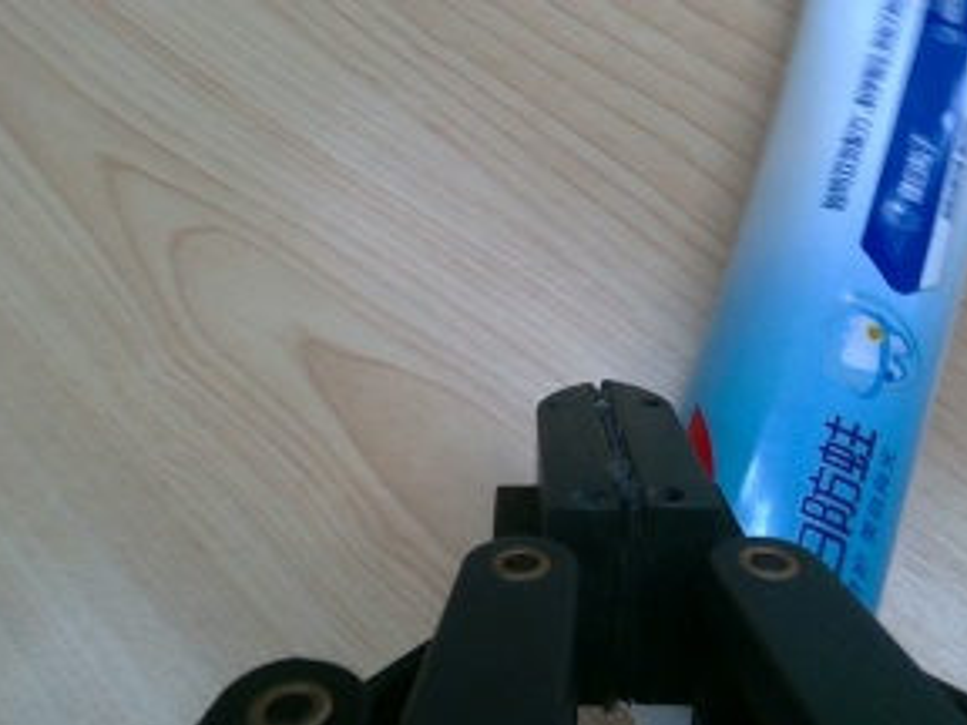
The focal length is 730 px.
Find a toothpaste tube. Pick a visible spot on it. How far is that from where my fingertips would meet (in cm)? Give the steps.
Where the fingertips would meet: at (593, 458), depth ≈ 11.2 cm
Toothpaste tube: at (911, 68), depth ≈ 13.0 cm
Forward = object depth - fingertip depth = 13.0 - 11.2 = 1.8 cm
Right of the fingertips ≈ 5.9 cm
Down from the fingertips ≈ -6.8 cm
Total distance = √(forward² + right² + down²) = √(1.8² + 5.9² + (-6.8)²) = 9.2 cm
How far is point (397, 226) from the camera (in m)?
0.159
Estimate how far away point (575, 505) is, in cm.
7.8
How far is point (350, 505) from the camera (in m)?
0.139
